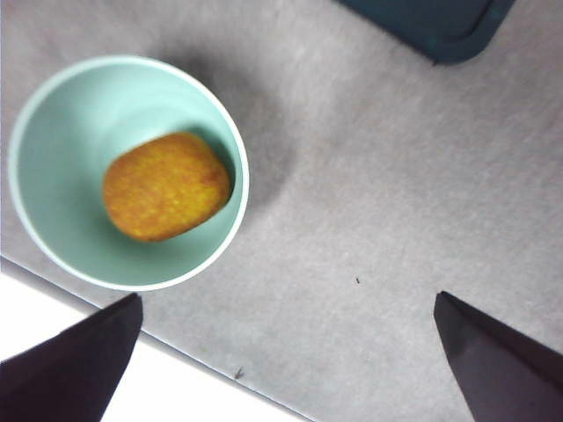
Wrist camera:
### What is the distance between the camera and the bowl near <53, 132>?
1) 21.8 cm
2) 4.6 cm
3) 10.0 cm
1)

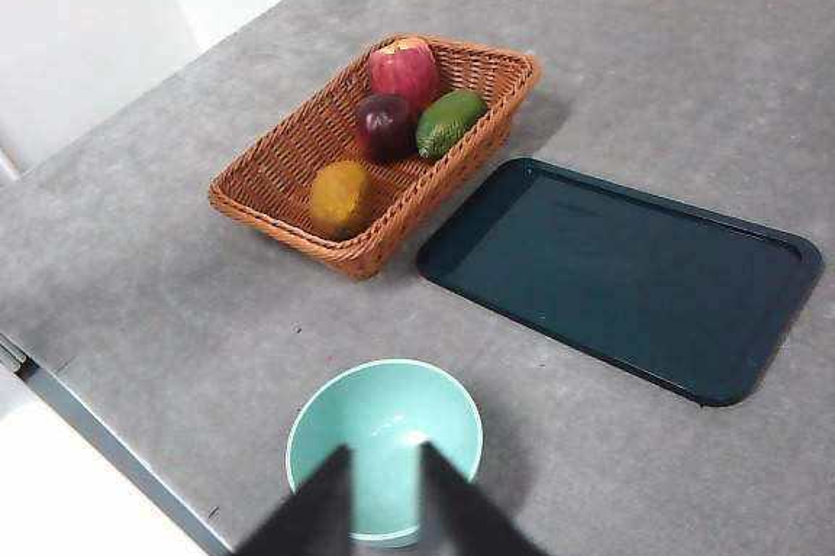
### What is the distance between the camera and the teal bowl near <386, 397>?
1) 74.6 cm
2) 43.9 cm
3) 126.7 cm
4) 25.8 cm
2)

